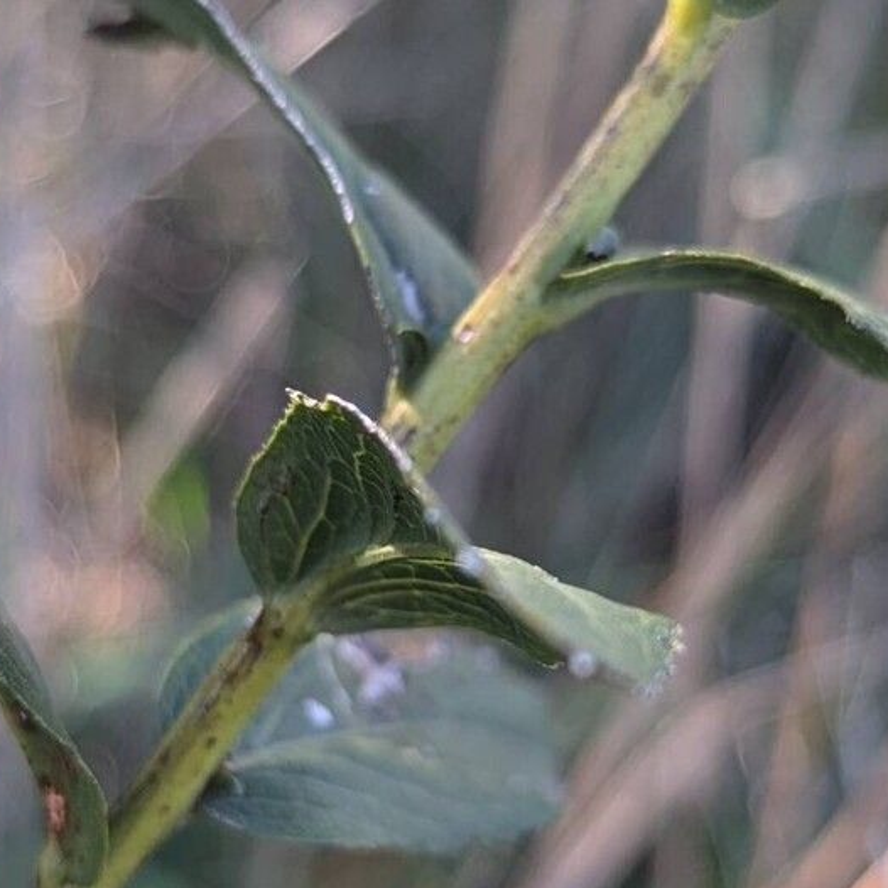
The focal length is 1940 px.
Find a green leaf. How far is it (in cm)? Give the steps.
Pixel: (411, 552)
Edge pixels: (249, 475), (664, 674)
Apparent size = √((664 - 249)² + (674 - 475)²) = 460 px
Actual size ≈ 3.7 cm
Distance from the camera = focal length × actual size / apparent size = 1940 × 3.7 / 460 = 15.6 cm
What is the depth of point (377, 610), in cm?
16.9
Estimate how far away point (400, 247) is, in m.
0.197
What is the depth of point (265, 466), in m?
0.166
